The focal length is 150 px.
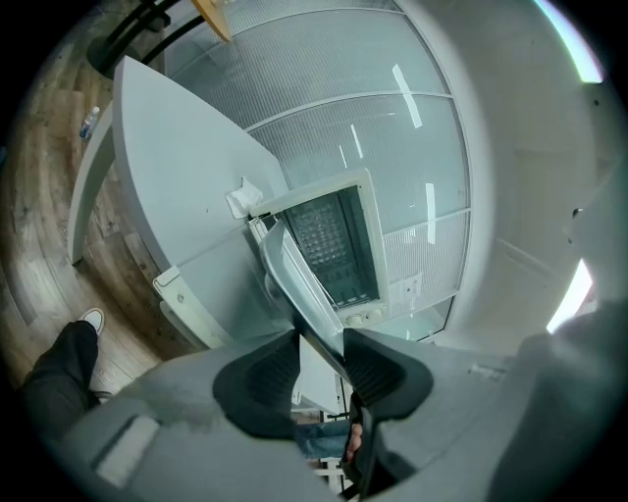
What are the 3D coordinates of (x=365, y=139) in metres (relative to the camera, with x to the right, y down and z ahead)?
(0.332, -0.788, 0.849)

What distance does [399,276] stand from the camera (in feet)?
4.257

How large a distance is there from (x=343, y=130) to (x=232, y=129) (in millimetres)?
821

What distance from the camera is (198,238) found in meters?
0.158

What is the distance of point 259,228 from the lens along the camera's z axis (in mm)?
285

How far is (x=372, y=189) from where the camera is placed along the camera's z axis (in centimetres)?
26.3

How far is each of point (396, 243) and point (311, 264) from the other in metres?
0.901

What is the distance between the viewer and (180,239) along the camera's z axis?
129 millimetres

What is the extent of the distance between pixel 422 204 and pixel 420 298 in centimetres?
103.6

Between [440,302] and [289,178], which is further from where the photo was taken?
[440,302]

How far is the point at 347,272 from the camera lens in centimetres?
55.8

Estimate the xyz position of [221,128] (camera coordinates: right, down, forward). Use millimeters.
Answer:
(-232, -302, 257)

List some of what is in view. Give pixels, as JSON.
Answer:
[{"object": "tray", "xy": [293, 289]}]

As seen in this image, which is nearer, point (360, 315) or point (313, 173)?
point (360, 315)

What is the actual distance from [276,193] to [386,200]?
0.824 m

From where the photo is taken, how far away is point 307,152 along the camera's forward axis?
0.889 meters

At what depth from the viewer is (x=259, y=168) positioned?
1.549ft

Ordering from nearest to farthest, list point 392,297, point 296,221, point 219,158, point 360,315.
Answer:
point 219,158, point 360,315, point 296,221, point 392,297
